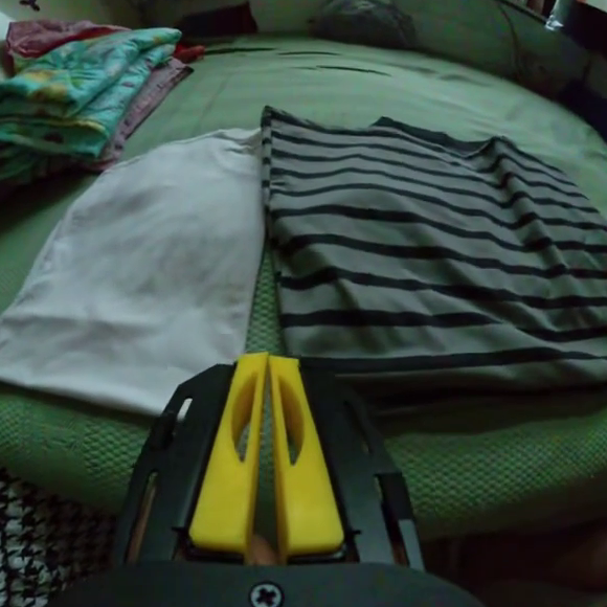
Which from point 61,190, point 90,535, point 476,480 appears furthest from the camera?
point 61,190

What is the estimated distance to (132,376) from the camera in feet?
0.665

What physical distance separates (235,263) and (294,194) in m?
0.087

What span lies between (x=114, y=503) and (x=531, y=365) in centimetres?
35.8

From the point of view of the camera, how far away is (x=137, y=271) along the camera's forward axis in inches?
10.01

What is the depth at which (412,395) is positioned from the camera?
205 mm

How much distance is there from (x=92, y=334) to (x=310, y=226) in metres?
0.210

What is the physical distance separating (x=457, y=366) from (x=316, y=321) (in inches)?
4.27

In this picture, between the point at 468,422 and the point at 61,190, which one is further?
the point at 61,190

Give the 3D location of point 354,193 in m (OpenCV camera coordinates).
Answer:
(0.047, -0.101, 0.264)

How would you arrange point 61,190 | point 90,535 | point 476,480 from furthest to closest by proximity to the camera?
point 61,190, point 90,535, point 476,480

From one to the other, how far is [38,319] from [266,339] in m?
0.227

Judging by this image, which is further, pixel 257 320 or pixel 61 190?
pixel 61 190

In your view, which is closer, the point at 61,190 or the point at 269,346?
the point at 269,346

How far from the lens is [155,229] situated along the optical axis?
27.7 cm

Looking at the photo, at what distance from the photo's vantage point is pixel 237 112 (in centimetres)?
45.5

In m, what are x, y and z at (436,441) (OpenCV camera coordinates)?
(0.105, 0.098, 0.194)

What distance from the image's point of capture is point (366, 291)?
22.3 centimetres

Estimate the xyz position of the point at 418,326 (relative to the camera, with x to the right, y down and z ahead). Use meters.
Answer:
(0.085, 0.014, 0.210)

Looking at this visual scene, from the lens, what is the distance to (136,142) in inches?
16.66

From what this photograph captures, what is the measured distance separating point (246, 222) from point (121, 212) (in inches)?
5.95

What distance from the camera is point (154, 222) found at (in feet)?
0.924

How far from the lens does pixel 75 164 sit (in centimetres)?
35.7
